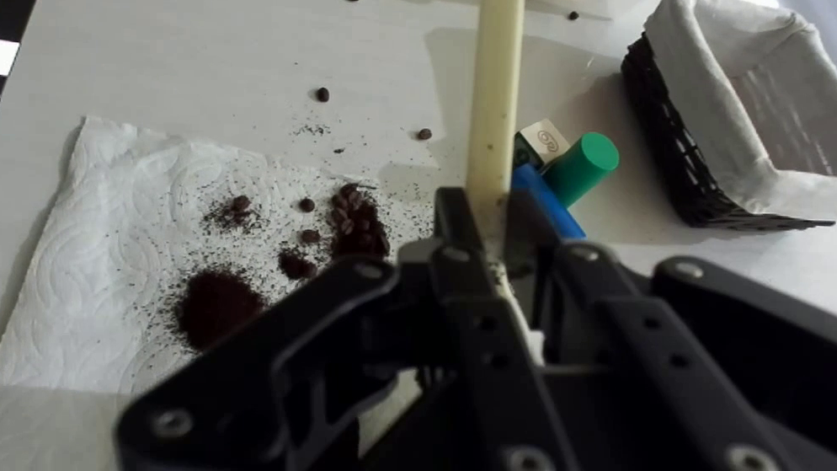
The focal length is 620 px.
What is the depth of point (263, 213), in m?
0.357
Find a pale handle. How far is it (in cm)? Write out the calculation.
Position in the image: (498, 59)
Edge pixels: (474, 76), (519, 80)
Size in pixels = sqrt((519 - 474)^2 + (80 - 76)^2) = 45 px
True size ≈ 1.2 cm
Distance from the camera = focal length * true size / size in pixels = 620 * 1.2 / 45 = 16.5 cm
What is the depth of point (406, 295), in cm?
12.3
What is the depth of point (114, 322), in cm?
30.1
